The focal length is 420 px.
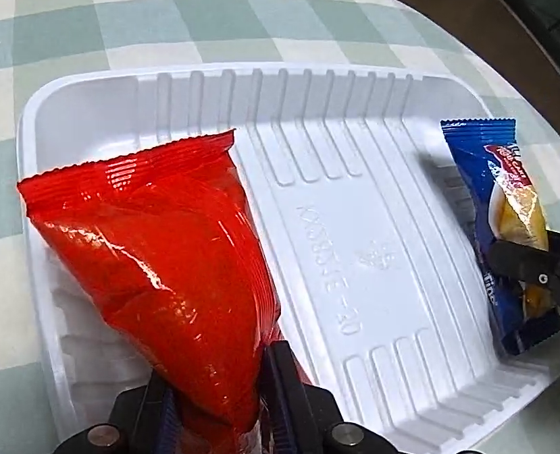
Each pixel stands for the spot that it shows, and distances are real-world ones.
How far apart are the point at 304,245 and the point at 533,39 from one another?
2.765 metres

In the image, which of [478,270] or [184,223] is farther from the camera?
[478,270]

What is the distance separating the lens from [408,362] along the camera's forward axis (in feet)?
0.659

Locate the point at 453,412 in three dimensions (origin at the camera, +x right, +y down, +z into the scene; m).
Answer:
(0.090, 0.090, 0.182)

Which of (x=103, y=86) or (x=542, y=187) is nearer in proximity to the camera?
(x=103, y=86)

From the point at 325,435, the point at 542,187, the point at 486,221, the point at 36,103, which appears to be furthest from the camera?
the point at 542,187

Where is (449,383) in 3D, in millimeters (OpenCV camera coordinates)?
(95, 83, 204)

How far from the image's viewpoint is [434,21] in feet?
5.296

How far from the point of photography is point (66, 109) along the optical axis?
0.182 metres

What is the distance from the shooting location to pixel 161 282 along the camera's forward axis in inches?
3.22

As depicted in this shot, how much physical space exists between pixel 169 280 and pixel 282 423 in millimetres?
39

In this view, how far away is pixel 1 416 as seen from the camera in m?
0.127

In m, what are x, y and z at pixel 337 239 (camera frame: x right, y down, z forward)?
(0.031, 0.006, 0.222)

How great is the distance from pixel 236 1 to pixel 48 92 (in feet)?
0.639

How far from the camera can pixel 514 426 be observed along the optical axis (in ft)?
0.682

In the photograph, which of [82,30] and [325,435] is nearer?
[325,435]

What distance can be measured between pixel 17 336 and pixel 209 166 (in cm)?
11.2

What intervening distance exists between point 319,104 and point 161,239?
0.190m

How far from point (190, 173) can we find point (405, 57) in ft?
1.025

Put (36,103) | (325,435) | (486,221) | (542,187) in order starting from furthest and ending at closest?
(542,187)
(486,221)
(36,103)
(325,435)

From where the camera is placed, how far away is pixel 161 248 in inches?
3.34

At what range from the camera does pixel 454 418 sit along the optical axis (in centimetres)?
17.5

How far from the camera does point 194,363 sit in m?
0.087
